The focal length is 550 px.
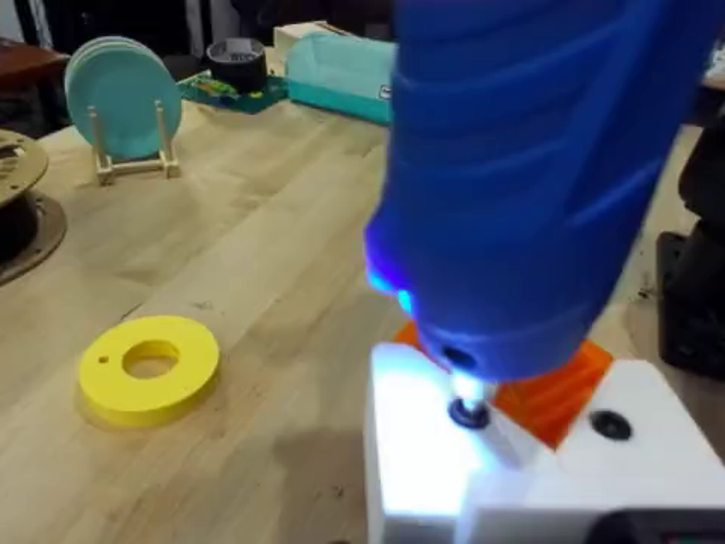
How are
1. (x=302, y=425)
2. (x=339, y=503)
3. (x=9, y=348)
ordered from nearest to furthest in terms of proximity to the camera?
(x=339, y=503) < (x=302, y=425) < (x=9, y=348)

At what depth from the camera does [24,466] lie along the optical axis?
0.307m

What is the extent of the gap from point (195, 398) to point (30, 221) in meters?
0.262

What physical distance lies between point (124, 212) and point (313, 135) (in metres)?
0.281

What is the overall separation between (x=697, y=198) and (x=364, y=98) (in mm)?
476

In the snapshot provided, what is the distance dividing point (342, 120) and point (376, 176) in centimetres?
17.5

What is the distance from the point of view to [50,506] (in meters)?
0.289

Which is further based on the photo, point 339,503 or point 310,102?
point 310,102

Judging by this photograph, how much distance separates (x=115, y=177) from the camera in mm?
594

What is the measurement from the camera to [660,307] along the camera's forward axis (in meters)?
0.464

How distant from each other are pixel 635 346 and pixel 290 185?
0.373 m

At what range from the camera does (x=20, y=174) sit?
447 millimetres

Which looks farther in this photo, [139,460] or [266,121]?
[266,121]

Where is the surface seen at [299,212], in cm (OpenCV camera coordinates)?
(-6.4, -6.1, 56.0)

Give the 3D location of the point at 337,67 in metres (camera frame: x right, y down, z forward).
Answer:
(-0.035, -0.287, 0.774)

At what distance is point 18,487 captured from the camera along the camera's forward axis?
0.972 feet

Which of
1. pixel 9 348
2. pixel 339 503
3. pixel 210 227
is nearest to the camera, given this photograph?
pixel 339 503

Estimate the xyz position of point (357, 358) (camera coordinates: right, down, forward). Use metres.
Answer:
(-0.004, 0.063, 0.396)

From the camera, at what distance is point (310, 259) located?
49.4cm

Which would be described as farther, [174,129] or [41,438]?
[174,129]

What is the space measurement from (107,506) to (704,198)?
0.426 meters

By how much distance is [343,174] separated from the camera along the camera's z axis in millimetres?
638

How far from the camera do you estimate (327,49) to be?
2.557ft
